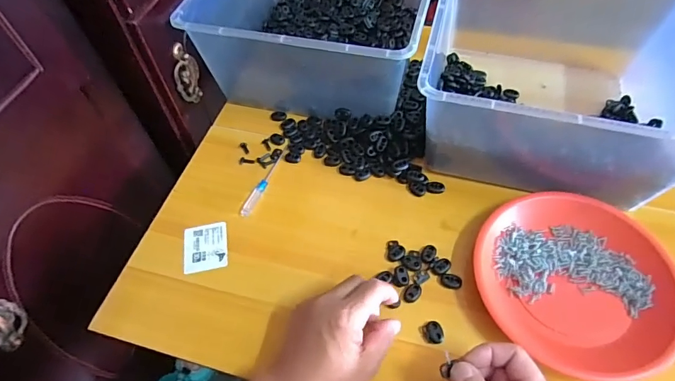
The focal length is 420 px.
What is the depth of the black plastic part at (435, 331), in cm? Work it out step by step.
Endpoints: (433, 320), (433, 344)
Physical span ≈ 2.3 cm
Span in pixels = 344 − 320 = 24 px
Distance = focal length × physical span ÷ span in pixels = 420 × 2.3 ÷ 24 = 40.2 cm
